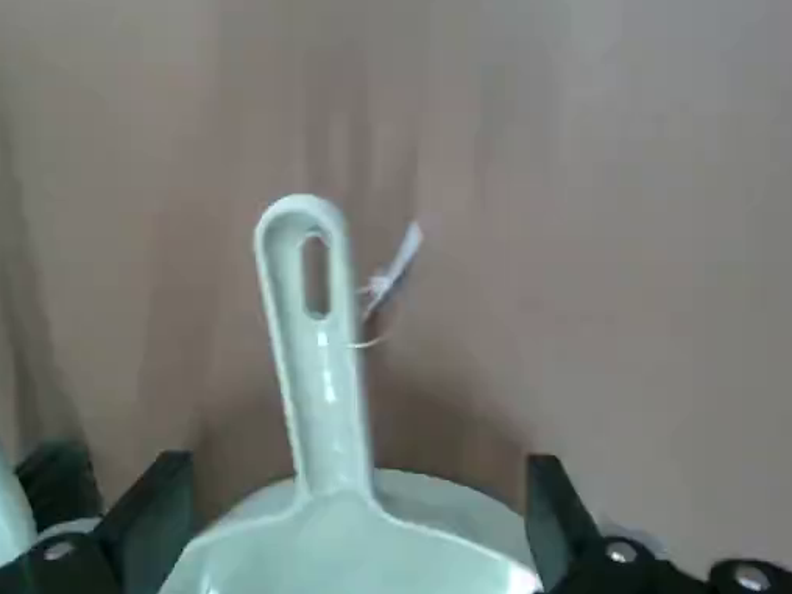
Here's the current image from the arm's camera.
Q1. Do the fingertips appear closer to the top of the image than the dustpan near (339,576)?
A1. Yes

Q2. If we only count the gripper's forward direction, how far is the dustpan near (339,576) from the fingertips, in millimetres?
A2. 107 mm

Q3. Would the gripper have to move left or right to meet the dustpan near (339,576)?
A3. Left

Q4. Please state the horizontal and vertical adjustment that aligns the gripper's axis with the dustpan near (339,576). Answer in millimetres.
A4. Left by 19 mm, then down by 104 mm

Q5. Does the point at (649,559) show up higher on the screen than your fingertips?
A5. No

